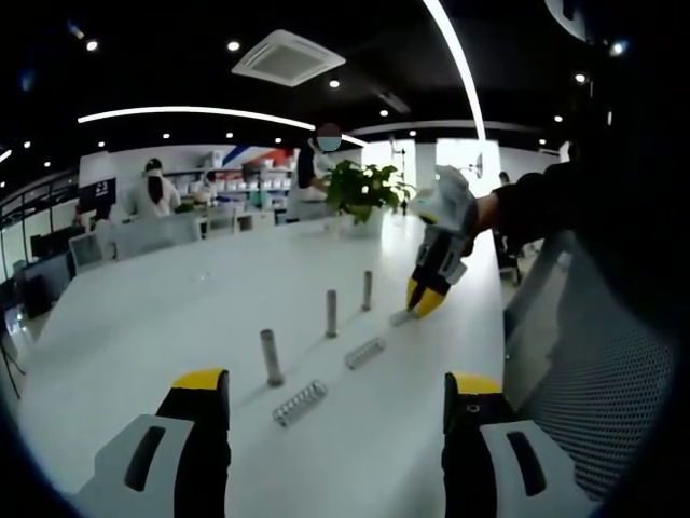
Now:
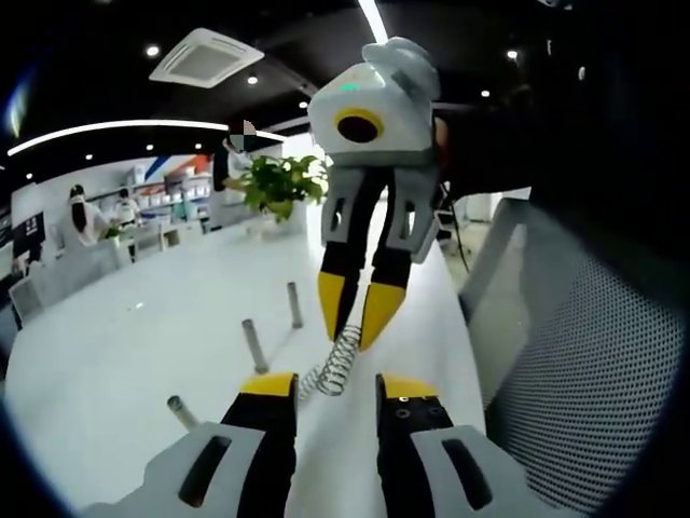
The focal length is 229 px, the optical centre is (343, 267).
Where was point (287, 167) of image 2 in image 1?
[369, 174]
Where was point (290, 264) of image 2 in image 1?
[364, 263]
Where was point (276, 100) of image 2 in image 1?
[357, 105]
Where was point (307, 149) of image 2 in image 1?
[387, 158]
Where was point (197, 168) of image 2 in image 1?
[276, 162]
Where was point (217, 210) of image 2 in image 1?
[294, 204]
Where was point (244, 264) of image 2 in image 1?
[321, 256]
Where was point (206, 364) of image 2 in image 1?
[282, 327]
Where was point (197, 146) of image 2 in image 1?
[277, 140]
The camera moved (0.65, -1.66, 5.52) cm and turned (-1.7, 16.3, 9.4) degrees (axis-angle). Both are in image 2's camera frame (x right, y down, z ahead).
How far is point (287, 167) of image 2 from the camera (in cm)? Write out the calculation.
In image 1: (369, 174)
Lens distortion: too large to triangulate
Estimated depth ≈ 76.8 cm
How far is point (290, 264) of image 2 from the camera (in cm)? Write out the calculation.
In image 1: (364, 263)
Lens distortion: small
Without the rotation = (364, 263) rotated by (1.7, -16.3, -9.4) degrees = (297, 258)
Parallax in x = 297 − 290 = 7 px, too small to triangulate
Estimated depth ≈ 52.1 cm
